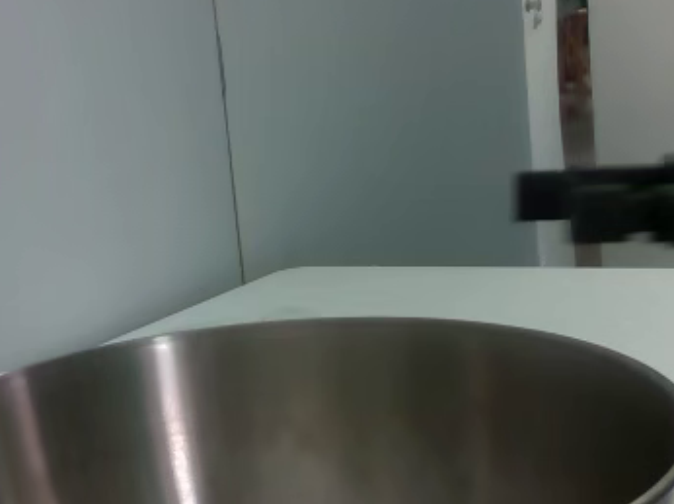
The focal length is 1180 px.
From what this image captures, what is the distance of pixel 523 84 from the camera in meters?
1.424

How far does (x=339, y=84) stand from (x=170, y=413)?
731mm

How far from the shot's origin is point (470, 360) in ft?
1.283

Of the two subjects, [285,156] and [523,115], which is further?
[523,115]

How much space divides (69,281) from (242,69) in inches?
10.75

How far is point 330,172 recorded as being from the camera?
42.83 inches

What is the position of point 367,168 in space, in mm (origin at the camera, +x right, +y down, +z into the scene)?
(29, -80, 1138)

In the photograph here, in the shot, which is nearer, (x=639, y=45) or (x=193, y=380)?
(x=193, y=380)

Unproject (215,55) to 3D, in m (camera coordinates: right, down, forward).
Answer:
(-0.098, -0.159, 0.951)

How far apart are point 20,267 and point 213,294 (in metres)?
0.226

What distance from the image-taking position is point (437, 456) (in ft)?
1.281

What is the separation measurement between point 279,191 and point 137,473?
64.3 cm

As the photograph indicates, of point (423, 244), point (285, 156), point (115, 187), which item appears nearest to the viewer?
point (115, 187)

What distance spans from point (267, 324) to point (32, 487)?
10.2cm

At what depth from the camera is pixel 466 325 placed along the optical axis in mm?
394

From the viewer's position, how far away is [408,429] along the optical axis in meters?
0.398

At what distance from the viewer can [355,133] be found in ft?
3.681

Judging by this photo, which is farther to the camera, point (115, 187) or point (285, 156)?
point (285, 156)

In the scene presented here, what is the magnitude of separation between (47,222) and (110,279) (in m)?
0.077

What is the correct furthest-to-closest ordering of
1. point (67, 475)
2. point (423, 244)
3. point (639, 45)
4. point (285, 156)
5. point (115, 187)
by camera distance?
point (639, 45), point (423, 244), point (285, 156), point (115, 187), point (67, 475)

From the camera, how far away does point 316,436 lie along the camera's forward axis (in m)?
0.407

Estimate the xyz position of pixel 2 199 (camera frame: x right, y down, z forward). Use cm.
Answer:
(-21.1, -3.3, 73.5)

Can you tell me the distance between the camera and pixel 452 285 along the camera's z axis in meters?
0.906
